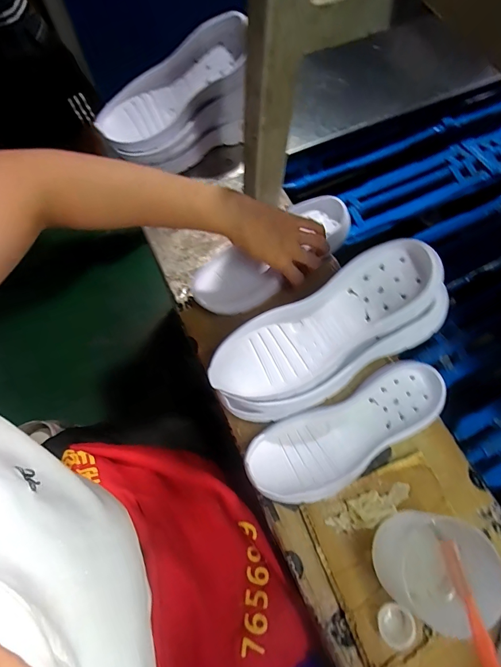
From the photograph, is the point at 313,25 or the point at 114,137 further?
the point at 114,137

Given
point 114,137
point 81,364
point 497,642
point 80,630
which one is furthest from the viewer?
point 81,364

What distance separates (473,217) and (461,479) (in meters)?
0.465

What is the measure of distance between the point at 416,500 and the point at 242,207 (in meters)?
0.388

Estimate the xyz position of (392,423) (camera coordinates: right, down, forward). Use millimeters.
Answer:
(173, 111, 449)

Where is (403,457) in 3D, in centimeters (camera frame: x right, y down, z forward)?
(18.6, 15.1, 44.6)

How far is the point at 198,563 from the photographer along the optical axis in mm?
422

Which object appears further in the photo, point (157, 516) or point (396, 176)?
point (396, 176)

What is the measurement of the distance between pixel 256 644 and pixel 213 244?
1.698 ft

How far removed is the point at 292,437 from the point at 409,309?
20.0cm

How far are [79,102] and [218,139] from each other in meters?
0.555

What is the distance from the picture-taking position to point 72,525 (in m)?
0.229

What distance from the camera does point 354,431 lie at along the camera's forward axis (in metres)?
0.448

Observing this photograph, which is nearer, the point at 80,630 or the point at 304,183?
the point at 80,630

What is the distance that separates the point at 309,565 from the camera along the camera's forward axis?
1.327ft

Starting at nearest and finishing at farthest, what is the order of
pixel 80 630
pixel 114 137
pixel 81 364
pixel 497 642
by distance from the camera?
pixel 80 630, pixel 497 642, pixel 114 137, pixel 81 364

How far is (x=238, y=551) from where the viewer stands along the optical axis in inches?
18.15

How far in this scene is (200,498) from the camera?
46.3 cm

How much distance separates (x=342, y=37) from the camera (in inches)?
12.70

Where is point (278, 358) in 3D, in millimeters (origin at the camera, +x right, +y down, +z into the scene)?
(33, 29, 420)

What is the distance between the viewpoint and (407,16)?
342 mm

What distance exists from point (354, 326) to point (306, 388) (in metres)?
0.085

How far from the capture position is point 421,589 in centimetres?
38.6
